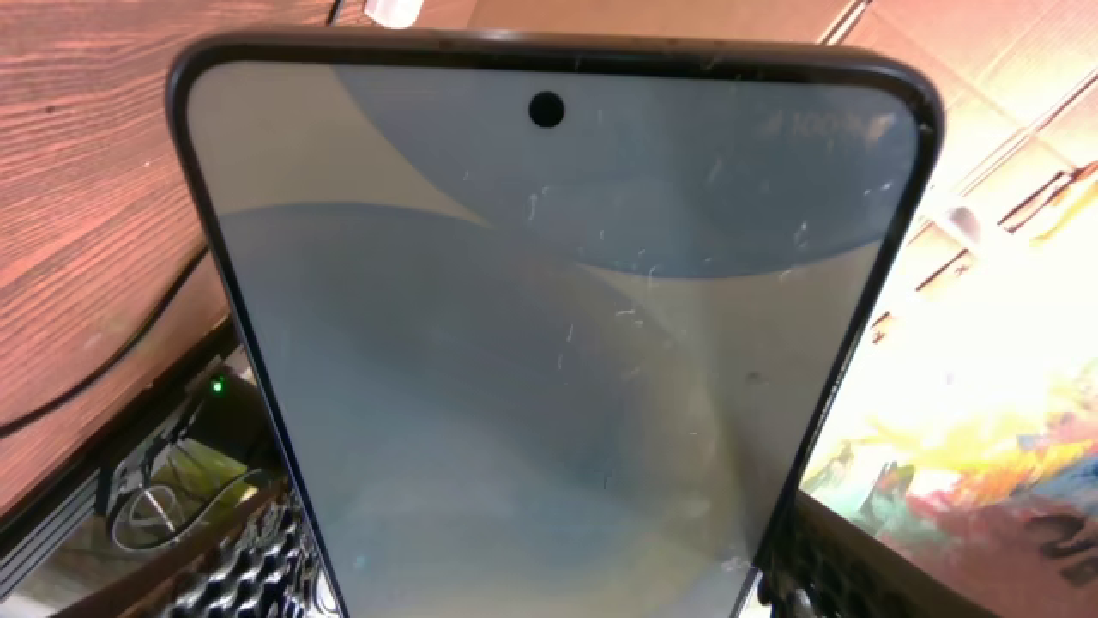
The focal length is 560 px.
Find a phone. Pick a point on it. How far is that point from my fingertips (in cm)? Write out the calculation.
Where the fingertips would meet: at (545, 507), depth: about 9.5 cm
Phone: at (555, 232), depth: about 6.4 cm
Ahead = object depth - fingertip depth = 6.4 - 9.5 = -3.1 cm
Right of the fingertips: about 0.1 cm
Down from the fingertips: about -4.3 cm
Straight-line distance = sqrt(ahead^2 + right^2 + down^2) = sqrt((-3.1)^2 + 0.1^2 + (-4.3)^2) = 5.3 cm
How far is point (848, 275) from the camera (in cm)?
6.4
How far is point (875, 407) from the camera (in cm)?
109.0
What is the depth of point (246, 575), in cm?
7.0
